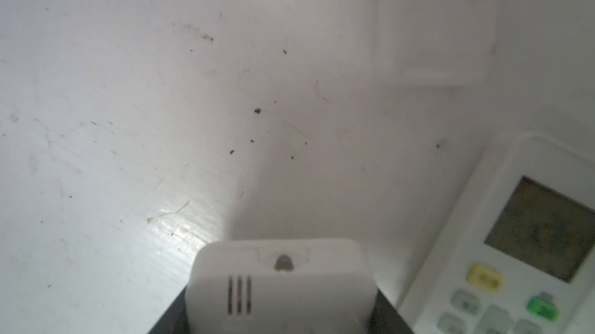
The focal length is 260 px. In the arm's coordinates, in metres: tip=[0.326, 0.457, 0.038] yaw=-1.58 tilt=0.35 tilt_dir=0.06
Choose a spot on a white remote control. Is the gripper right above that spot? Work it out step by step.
White remote control: at (278, 298)
Spot straight below the gripper: (278, 289)
Offset right in the picture ≈ 0.001 m
Offset up in the picture ≈ 0.014 m, after correcting for the viewing angle (in raw pixels, the point is below the landing spot)
Picture right, in the arm's axes = (cos(yaw), sin(yaw)) = (cos(-1.58), sin(-1.58)) = (-0.009, -1.000)
Picture up, in the arm's axes = (-sin(yaw), cos(yaw)) = (1.000, -0.009)
Move = offset right · picture right + offset up · picture up = 0.001 · (-0.009, -1.000) + 0.014 · (1.000, -0.009) = (0.014, -0.001) m
Target = tip + move = (0.326, 0.457) + (0.014, -0.001) = (0.340, 0.456) m
Distance to move = √(0.014² + (-0.001)²) = 0.014 m
Lined up (within 0.02 m)? 0.014 < 0.02, so yes
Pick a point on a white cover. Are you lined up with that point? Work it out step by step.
White cover: at (437, 0)
Spot straight below the gripper: (278, 289)
Offset right in the picture ≈ 0.054 m
Offset up in the picture ≈ 0.096 m
Picture right, in the arm's axes = (cos(yaw), sin(yaw)) = (cos(-1.58), sin(-1.58)) = (-0.009, -1.000)
Picture up, in the arm's axes = (-sin(yaw), cos(yaw)) = (1.000, -0.009)
Move = offset right · picture right + offset up · picture up = 0.054 · (-0.009, -1.000) + 0.096 · (1.000, -0.009) = (0.096, -0.055) m
Target = tip + move = (0.326, 0.457) + (0.096, -0.055) = (0.422, 0.402) m
Distance to move = √(0.096² + (-0.055)²) = 0.111 m
Lined up (within 0.02 m)? 0.111 ≥ 0.02, so no
